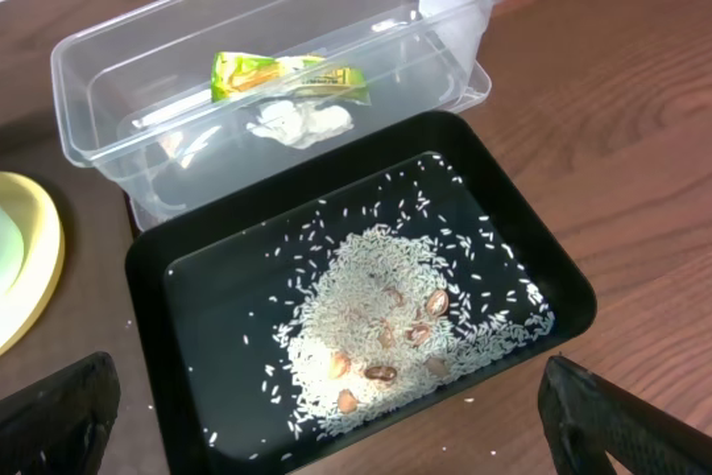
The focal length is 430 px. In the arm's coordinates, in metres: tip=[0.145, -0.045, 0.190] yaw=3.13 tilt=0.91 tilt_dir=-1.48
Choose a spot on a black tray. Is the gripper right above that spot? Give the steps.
Black tray: at (205, 269)
Spot straight below the gripper: (365, 432)
Offset right in the picture ~ -0.119 m
Offset up in the picture ~ 0.115 m
Picture right, in the arm's axes = (cos(yaw), sin(yaw)) = (cos(3.13), sin(3.13)) = (-1.000, 0.012)
Picture up, in the arm's axes = (-sin(yaw), cos(yaw)) = (-0.012, -1.000)
Move = offset right * picture right + offset up * picture up = -0.119 * (-1.000, 0.012) + 0.115 * (-0.012, -1.000) = (0.118, -0.116) m
New position = tip + move = (0.145, -0.045) + (0.118, -0.116) = (0.263, -0.161) m
Length of the move = sqrt(0.118**2 + (-0.116)**2) = 0.165 m
Lined up (within 0.02 m)? 0.165 >= 0.02, so no
